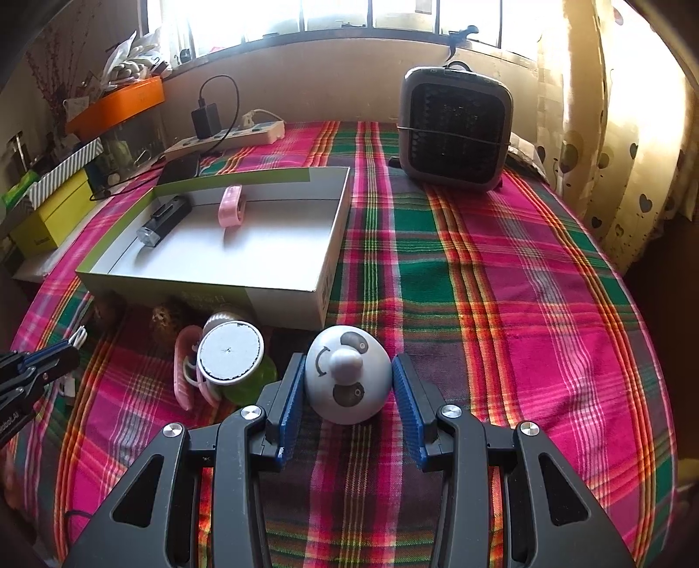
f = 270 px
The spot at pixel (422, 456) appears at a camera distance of 6.6 cm.
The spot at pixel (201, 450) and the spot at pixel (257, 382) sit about 5.5 cm from each other.
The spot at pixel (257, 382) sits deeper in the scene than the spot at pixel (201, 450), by 5.4 cm.
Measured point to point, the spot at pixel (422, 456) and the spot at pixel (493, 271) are 16.1 cm apart.
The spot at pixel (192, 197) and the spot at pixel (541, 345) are 35.3 cm apart.
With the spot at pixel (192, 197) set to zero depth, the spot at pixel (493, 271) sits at -7.0 cm.
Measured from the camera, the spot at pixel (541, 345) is 14.0 cm away.
